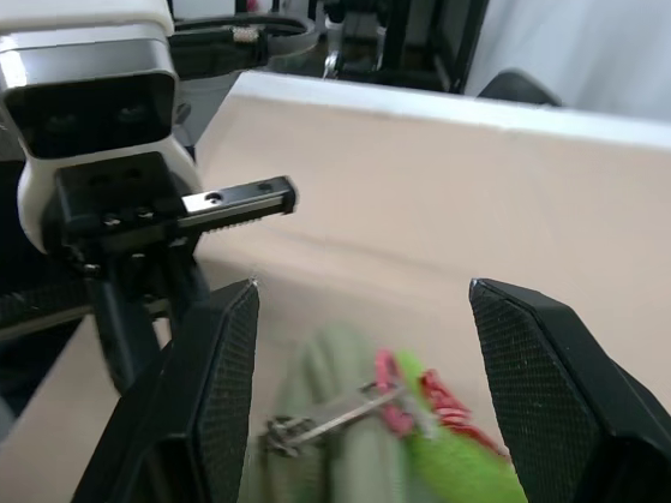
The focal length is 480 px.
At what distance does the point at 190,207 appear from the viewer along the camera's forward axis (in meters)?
0.164

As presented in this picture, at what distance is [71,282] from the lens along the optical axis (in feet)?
0.594

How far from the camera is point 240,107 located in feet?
2.054

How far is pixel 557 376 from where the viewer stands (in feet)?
0.228

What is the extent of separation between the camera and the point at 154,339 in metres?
0.154

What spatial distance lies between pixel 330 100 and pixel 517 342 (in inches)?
25.67

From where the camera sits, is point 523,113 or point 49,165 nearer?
point 49,165

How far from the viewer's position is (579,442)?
6.5 centimetres

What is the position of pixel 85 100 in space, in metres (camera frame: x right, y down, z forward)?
(-0.064, -0.039, 0.119)

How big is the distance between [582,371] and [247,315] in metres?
0.063

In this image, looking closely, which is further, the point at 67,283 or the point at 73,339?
the point at 73,339

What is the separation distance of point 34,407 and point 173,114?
214 millimetres

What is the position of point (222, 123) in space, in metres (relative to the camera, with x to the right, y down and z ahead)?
(-0.138, -0.157, 0.575)

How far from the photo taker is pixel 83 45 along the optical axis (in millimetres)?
113

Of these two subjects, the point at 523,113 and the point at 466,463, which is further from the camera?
the point at 523,113

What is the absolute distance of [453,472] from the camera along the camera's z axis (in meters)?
0.202

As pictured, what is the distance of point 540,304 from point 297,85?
0.691 meters

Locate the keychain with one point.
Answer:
(469, 484)
